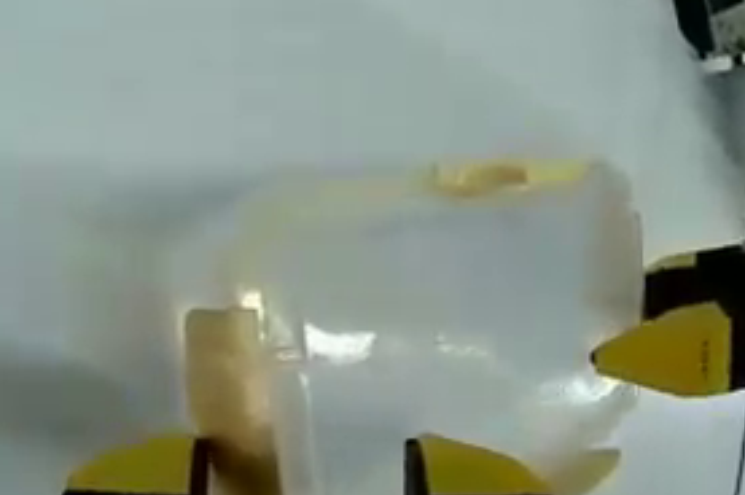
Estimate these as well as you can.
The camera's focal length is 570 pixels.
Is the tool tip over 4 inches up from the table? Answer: no
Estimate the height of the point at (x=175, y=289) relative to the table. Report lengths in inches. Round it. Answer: 0 inches
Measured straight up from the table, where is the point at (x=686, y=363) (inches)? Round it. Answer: 4 inches
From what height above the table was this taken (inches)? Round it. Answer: 7 inches
